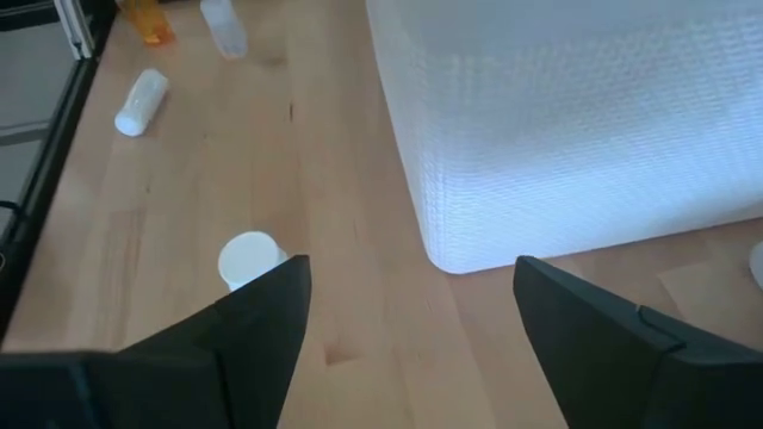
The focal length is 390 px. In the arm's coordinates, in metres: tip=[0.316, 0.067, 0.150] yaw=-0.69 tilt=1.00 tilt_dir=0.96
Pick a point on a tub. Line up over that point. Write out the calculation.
Tub: at (572, 131)
Spot straight below the gripper: (429, 398)
Error right in the image ~ 0.065 m
Error up in the image ~ 0.066 m
Image right, in the arm's axes = (cos(yaw), sin(yaw)) = (cos(-0.69), sin(-0.69)) = (0.771, -0.637)
Image up, in the arm's axes = (-sin(yaw), cos(yaw)) = (0.637, 0.771)
Move = error right * image right + error up * image up = 0.065 * (0.771, -0.637) + 0.066 * (0.637, 0.771) = (0.092, 0.009) m
Goal = tip + move = (0.316, 0.067) + (0.092, 0.009) = (0.408, 0.076) m
Length of the move = sqrt(0.092**2 + 0.009**2) = 0.092 m
Already lined up (within 0.02 m)? 0.092 >= 0.02, so no
